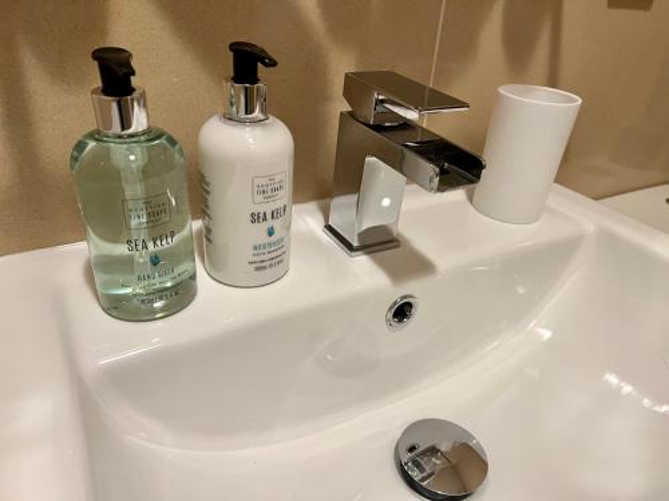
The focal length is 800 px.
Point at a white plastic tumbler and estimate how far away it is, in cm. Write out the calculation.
Position in the image: (523, 151)
Opposite edges: (501, 219), (545, 87)
Size in the image = sqrt((545 - 501)^2 + (219 - 87)^2) = 139 px
True size: about 12.0 cm
Depth = focal length * true size / size in the image = 800 * 12.0 / 139 = 69.1 cm
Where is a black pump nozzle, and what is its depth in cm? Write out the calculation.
Position in the image: (115, 71)
Opposite edges: (107, 47), (123, 96)
Size in the image = sqrt((123 - 107)^2 + (96 - 47)^2) = 52 px
True size: about 3.1 cm
Depth = focal length * true size / size in the image = 800 * 3.1 / 52 = 47.7 cm
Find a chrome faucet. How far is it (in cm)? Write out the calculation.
Position in the image: (390, 158)
Opposite edges: (355, 254), (416, 82)
Size in the image = sqrt((416 - 355)^2 + (254 - 82)^2) = 182 px
True size: about 13.8 cm
Depth = focal length * true size / size in the image = 800 * 13.8 / 182 = 60.7 cm
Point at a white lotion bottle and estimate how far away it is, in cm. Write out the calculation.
Position in the image: (246, 181)
Opposite edges: (244, 42), (246, 285)
Size in the image = sqrt((246 - 244)^2 + (285 - 42)^2) = 243 px
True size: about 16.6 cm
Depth = focal length * true size / size in the image = 800 * 16.6 / 243 = 54.7 cm
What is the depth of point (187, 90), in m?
0.598
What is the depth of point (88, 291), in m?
0.568
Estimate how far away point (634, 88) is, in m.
0.877
